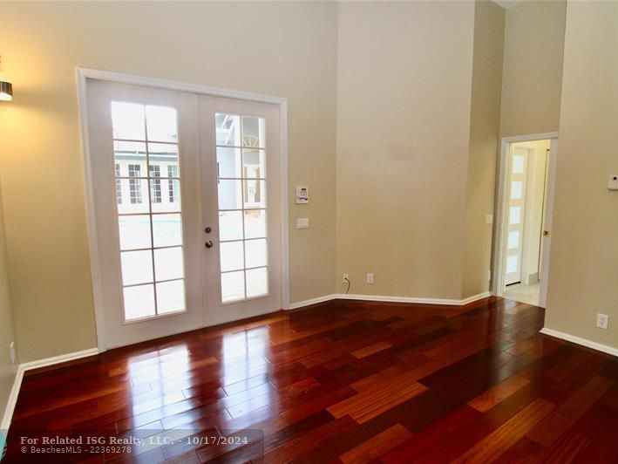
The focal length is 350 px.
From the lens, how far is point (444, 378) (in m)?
2.61

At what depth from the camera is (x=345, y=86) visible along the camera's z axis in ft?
13.8

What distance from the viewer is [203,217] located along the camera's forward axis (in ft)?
11.5

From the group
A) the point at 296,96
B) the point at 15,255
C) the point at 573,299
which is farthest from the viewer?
the point at 296,96

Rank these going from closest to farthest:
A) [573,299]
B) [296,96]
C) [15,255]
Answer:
[15,255]
[573,299]
[296,96]

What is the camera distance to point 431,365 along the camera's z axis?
110 inches

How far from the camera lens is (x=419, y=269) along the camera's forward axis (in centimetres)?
427

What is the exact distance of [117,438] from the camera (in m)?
2.08

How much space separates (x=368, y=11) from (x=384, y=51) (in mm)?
484

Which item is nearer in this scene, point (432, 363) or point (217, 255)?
point (432, 363)

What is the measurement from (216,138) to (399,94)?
2197mm

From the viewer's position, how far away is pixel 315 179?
4.18 meters

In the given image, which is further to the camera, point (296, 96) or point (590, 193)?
point (296, 96)

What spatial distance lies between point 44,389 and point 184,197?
1826mm

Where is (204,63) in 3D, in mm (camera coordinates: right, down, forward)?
(-994, -1610, 3335)

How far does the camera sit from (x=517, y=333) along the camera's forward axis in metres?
3.41

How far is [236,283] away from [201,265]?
0.45 metres

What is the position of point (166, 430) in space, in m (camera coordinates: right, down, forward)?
(-0.86, 1.20, 2.13)

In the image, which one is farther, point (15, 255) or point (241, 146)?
point (241, 146)

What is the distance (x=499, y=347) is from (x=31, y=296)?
3973mm

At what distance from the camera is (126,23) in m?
2.95

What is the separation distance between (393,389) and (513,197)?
11.6 feet

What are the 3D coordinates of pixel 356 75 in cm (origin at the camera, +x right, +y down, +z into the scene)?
(57, -189, 416)
